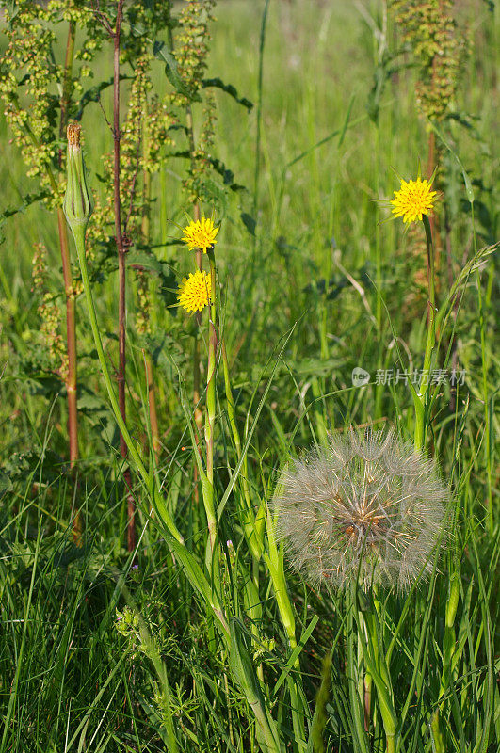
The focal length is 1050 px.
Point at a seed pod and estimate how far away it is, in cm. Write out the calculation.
Pixel: (76, 184)
Edge pixels: (73, 123), (79, 232)
Apparent size = sqrt((79 - 73)^2 + (232 - 123)^2) = 109 px
Real size ≈ 5.9 cm
Distance from the camera = focal length * real size / apparent size = 1050 * 5.9 / 109 = 56.8 cm
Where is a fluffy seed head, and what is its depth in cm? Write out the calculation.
Pixel: (361, 511)
Edge pixels: (278, 519), (443, 505)
Apparent size = sqrt((443 - 278)^2 + (519 - 505)^2) = 166 px
Real size ≈ 9.1 cm
Distance from the camera = focal length * real size / apparent size = 1050 * 9.1 / 166 = 57.6 cm
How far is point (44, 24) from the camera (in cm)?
72.7
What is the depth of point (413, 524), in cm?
56.9
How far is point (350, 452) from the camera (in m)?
0.60
